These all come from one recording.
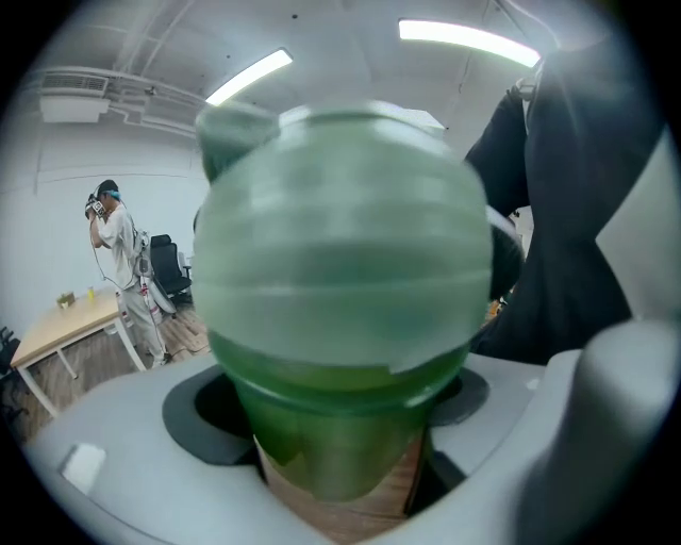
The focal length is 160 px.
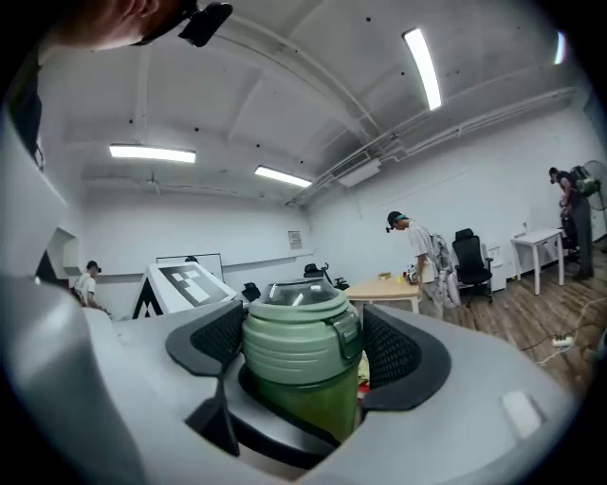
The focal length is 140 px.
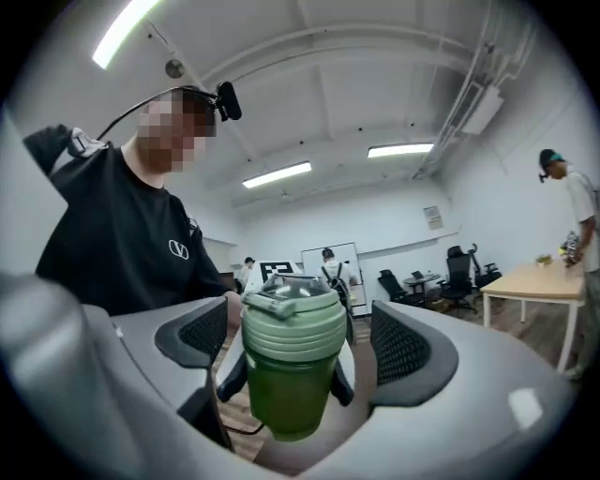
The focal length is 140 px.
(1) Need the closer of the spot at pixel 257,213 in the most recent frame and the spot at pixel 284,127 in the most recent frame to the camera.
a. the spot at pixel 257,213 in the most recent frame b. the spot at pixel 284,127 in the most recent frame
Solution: b
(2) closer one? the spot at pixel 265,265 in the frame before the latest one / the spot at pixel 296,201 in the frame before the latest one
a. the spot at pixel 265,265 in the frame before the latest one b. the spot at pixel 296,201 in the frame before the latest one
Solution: a
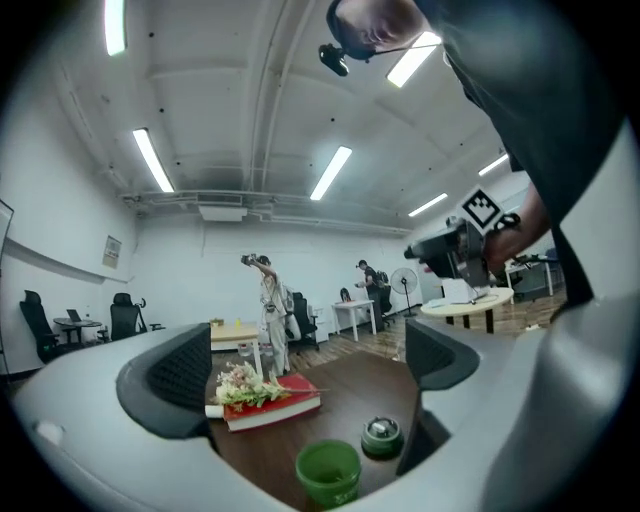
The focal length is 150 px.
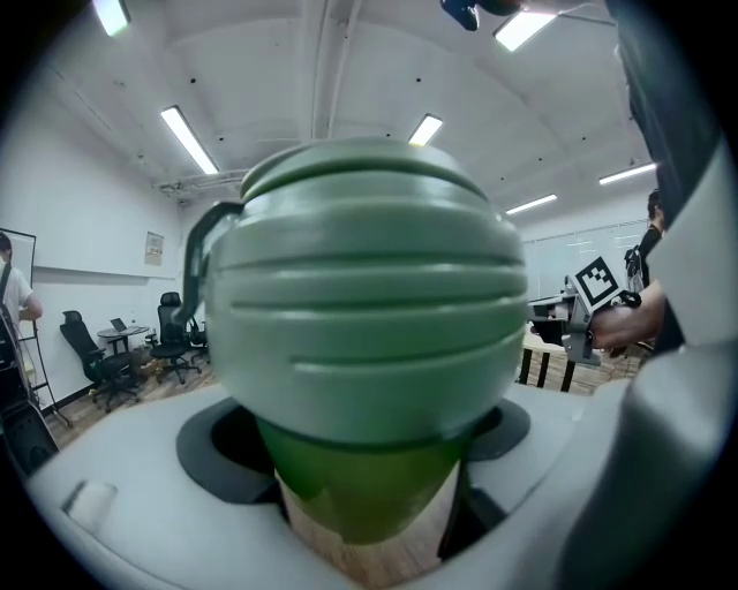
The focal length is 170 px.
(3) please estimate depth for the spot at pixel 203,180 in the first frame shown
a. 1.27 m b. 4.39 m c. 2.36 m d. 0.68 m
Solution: c
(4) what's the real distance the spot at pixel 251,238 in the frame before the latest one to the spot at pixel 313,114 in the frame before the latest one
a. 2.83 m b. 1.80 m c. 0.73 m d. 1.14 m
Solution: a
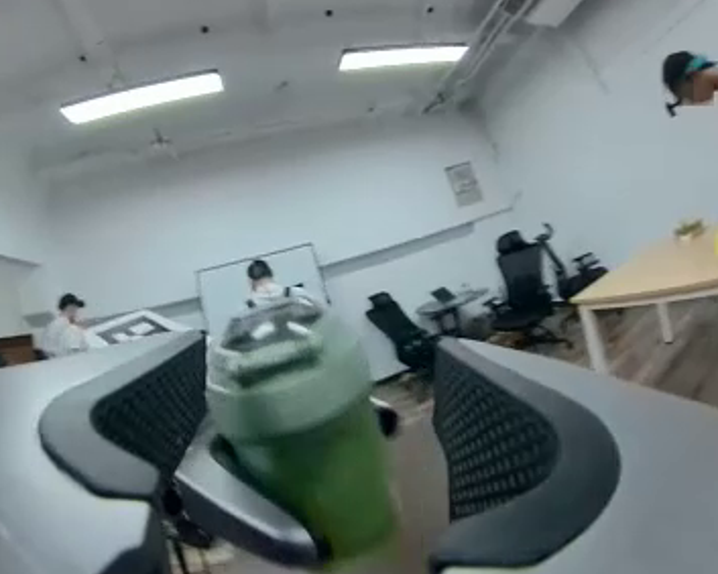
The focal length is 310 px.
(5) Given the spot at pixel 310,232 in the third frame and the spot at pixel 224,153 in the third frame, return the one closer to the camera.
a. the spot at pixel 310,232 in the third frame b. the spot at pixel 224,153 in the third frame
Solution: b
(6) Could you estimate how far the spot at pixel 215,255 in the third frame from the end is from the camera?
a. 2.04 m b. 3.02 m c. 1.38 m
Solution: b
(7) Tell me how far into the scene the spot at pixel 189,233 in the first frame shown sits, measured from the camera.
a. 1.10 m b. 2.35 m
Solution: b
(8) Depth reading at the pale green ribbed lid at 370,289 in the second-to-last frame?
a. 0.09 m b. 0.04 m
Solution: a
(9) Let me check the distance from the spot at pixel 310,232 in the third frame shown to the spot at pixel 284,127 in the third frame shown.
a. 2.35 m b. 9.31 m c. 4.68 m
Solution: a
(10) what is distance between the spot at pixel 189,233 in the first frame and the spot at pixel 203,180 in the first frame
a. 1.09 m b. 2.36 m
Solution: a
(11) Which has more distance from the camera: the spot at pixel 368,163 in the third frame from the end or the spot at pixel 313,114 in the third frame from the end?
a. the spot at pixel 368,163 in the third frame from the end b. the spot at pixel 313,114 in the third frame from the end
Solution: a
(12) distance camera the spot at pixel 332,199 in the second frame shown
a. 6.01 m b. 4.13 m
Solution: b
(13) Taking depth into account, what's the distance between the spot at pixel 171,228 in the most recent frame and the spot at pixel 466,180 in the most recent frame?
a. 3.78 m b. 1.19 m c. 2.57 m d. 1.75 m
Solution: a
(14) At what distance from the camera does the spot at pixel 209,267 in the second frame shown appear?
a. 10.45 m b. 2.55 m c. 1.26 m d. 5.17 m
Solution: b
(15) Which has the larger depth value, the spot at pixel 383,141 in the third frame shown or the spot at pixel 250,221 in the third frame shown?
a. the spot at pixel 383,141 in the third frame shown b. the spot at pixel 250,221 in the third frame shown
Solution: b
